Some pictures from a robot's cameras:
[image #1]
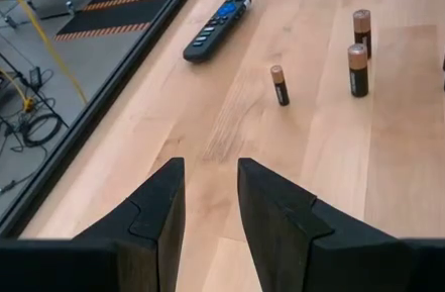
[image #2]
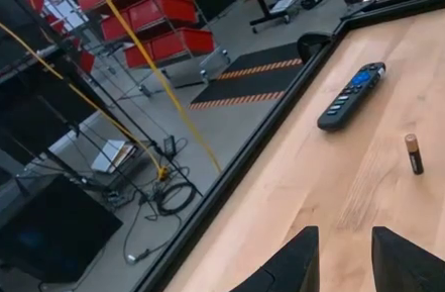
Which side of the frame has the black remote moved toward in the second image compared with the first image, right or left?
right
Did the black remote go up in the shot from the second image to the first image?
yes
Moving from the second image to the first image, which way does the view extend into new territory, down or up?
down
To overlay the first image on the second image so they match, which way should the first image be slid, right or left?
right
